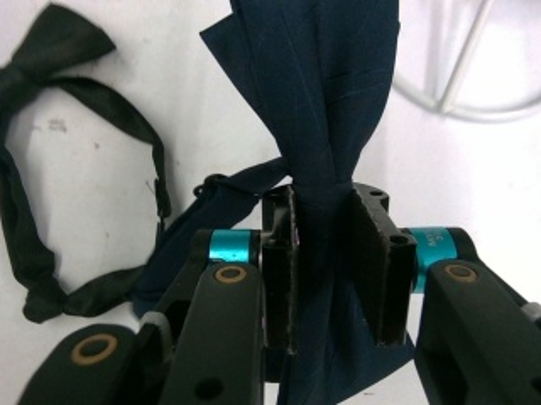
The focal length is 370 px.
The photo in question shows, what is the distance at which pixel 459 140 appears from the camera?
187mm

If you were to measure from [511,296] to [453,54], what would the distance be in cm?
17.6

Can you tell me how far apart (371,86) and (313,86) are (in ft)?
0.046

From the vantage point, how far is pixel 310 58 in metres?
0.074

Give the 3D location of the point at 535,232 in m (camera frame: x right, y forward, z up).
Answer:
(0.134, 0.180, -0.015)

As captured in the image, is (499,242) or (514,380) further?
(499,242)

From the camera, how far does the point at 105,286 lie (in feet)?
0.504

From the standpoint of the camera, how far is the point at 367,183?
0.590ft

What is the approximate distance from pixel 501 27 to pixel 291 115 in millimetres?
196

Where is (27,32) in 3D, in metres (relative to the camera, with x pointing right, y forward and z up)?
(-0.112, 0.173, 0.079)

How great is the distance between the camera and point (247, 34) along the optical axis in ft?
0.234

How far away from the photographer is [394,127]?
0.611 feet

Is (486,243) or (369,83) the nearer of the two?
(369,83)

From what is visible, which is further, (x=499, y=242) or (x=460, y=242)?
(x=499, y=242)

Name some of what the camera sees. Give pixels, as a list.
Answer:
- navy bow tie [323, 108]

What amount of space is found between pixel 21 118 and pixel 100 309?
9.8 cm

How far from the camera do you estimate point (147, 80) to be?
0.183 metres

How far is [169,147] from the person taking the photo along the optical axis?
0.580ft
